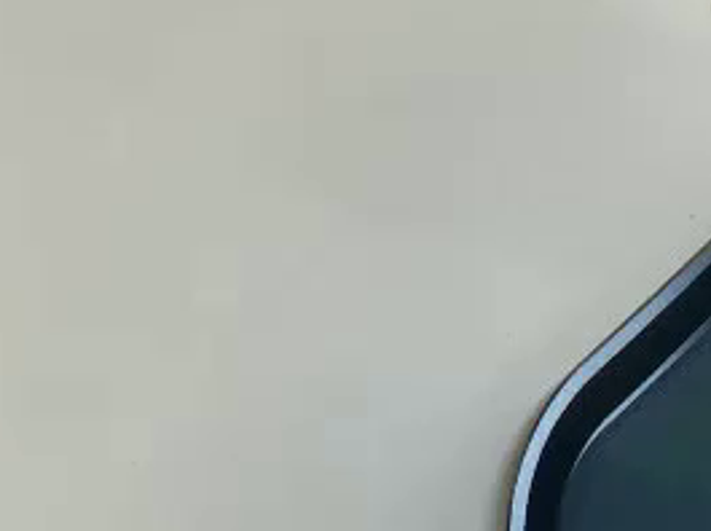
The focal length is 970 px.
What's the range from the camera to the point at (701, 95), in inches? Looks like 10.6in.
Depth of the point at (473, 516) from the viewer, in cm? Around 23.5cm.
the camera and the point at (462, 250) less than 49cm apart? Yes
